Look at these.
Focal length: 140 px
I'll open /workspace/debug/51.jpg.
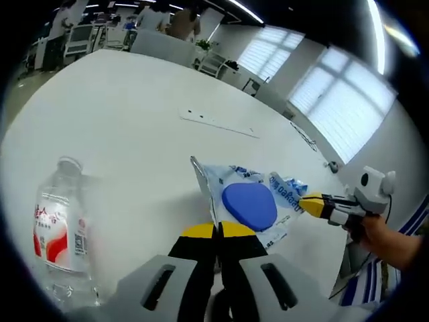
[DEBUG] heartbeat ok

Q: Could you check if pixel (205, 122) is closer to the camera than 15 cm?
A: no
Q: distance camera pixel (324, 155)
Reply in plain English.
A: The depth of pixel (324, 155) is 184.3 cm.
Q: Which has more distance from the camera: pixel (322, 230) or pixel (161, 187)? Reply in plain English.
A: Ranking pixel (161, 187) and pixel (322, 230) by depth, the farther comes out as pixel (322, 230).
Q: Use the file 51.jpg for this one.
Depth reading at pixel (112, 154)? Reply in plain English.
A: In camera coordinates, pixel (112, 154) has a depth of 15.6 cm.
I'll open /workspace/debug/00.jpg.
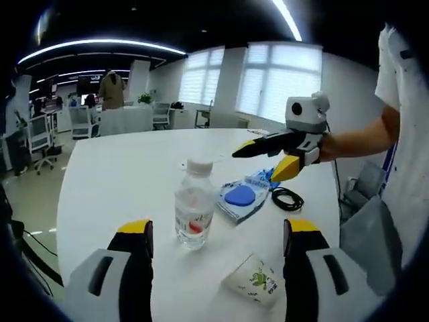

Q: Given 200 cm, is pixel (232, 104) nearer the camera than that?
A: no
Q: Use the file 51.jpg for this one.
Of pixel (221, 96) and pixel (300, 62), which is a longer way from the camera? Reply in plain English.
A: Of the two, pixel (221, 96) and pixel (300, 62), the farther is pixel (300, 62).
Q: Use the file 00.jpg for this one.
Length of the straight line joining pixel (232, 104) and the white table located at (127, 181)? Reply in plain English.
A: From pixel (232, 104) to the white table located at (127, 181) it is 307.2 cm.
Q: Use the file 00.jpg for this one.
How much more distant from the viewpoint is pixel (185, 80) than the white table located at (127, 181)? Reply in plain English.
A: The front-to-back separation from the white table located at (127, 181) back to pixel (185, 80) is 361.9 cm.
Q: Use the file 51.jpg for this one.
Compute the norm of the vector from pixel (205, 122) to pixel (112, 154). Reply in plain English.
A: The straight-line distance between pixel (205, 122) and pixel (112, 154) is 23.8 cm.
